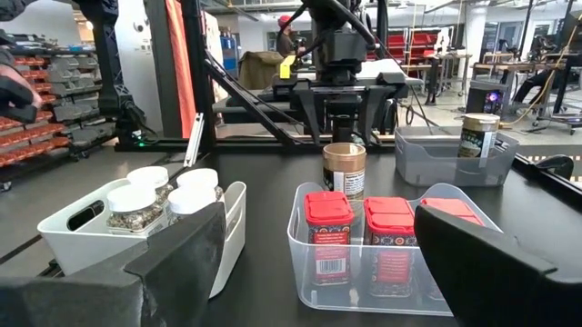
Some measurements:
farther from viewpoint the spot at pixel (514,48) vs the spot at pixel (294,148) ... the spot at pixel (514,48)
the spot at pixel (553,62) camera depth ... 3.7 meters
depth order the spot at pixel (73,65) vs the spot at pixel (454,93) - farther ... the spot at pixel (454,93)
